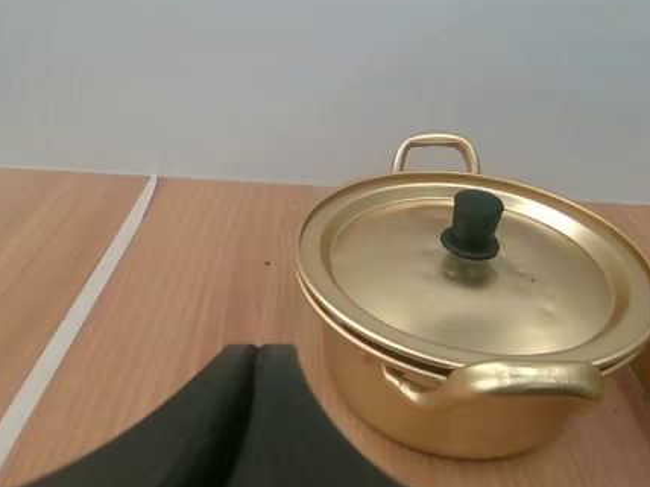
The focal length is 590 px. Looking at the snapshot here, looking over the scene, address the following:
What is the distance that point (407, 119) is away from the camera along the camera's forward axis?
46.3 centimetres

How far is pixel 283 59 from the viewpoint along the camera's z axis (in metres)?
0.441

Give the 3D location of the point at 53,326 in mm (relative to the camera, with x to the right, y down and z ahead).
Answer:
(-154, 47, 335)

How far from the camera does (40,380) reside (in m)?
0.301

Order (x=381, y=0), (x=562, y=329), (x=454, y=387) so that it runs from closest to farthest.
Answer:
1. (x=454, y=387)
2. (x=562, y=329)
3. (x=381, y=0)

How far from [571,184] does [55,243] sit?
0.404 metres

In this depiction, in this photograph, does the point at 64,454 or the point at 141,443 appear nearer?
the point at 141,443

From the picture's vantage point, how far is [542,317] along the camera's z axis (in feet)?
0.806

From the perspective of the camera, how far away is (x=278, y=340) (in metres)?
0.335

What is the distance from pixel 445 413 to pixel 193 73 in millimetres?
326

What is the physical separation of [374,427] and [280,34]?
29.0 centimetres

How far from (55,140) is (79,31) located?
0.098 meters

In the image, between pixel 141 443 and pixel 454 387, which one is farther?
pixel 454 387

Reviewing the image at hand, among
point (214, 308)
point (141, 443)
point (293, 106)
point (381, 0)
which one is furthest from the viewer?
point (293, 106)

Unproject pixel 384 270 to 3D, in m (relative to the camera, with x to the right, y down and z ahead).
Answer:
(0.027, 0.012, 0.270)

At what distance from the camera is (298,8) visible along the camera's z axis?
16.51 inches

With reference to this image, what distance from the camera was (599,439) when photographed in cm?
28.7

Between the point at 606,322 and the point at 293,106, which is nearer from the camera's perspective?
the point at 606,322

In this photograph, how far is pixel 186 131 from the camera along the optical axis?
0.476m

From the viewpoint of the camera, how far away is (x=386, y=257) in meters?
0.280

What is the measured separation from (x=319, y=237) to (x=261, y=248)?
0.131 metres

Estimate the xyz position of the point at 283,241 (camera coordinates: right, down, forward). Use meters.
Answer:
(-0.030, -0.001, 0.421)

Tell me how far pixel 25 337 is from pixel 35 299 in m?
0.035
